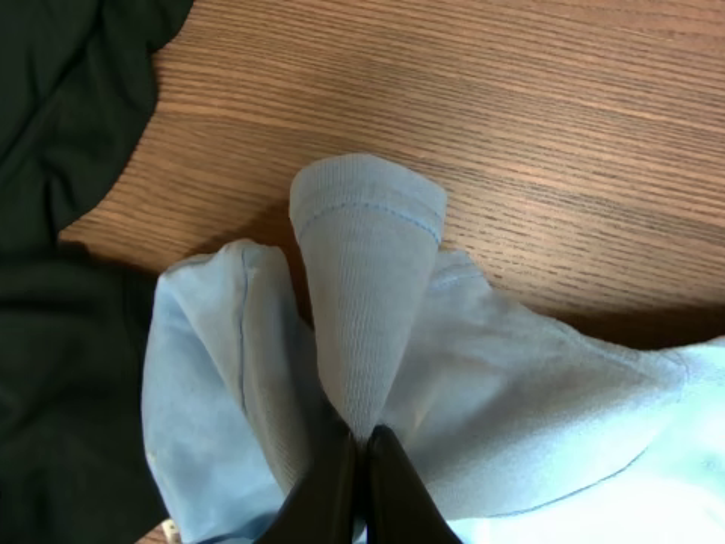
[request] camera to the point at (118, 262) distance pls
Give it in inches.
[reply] 10.4
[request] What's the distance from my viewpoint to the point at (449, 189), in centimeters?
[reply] 25.0
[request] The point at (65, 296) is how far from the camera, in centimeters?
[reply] 24.6
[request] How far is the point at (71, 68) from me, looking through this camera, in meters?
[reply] 0.241
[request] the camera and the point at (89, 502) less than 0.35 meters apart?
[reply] Yes
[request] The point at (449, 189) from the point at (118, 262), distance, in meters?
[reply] 0.180
